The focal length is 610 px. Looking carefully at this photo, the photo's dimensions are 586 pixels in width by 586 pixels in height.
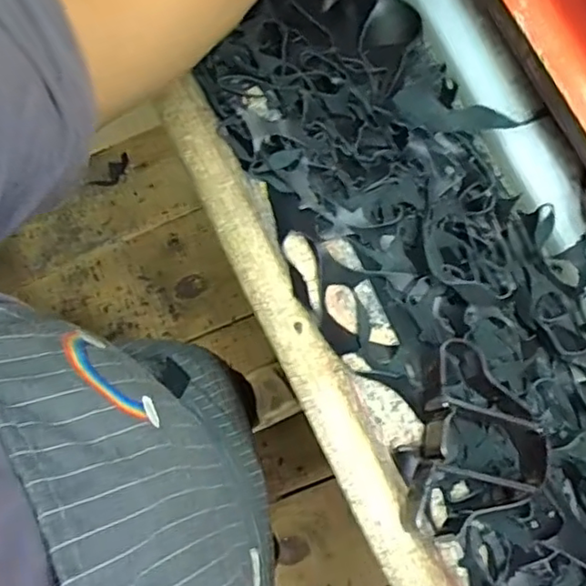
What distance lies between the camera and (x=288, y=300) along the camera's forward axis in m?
0.450

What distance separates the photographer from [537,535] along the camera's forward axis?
0.449 metres

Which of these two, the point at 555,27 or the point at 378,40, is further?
the point at 378,40

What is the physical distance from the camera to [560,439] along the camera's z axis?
0.463m

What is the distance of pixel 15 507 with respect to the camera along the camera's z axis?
0.220 metres

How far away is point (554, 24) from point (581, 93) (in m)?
0.052

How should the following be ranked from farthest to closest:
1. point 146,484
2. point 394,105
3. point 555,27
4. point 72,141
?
point 394,105 → point 555,27 → point 72,141 → point 146,484

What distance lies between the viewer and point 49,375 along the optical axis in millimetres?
257

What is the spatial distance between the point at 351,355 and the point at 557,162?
219 millimetres

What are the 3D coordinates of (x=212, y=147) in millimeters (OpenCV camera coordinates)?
(-61, -110, 467)

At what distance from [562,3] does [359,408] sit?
1.019ft

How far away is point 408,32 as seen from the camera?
526mm

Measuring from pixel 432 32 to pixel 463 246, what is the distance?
186 mm

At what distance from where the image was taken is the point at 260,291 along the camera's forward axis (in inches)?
17.58

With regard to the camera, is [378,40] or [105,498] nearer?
[105,498]

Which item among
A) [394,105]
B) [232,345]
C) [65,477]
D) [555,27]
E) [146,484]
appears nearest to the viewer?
[65,477]

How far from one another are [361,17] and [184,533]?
438 millimetres

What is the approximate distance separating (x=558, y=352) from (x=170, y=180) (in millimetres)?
1106

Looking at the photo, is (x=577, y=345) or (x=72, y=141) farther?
(x=577, y=345)

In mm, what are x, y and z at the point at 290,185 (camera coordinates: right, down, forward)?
(-2, -86, 488)

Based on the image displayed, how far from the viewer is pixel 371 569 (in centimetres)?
126.3

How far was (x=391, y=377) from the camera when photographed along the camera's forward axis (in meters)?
0.457

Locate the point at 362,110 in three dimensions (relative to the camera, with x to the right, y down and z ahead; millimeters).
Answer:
(60, -156, 526)
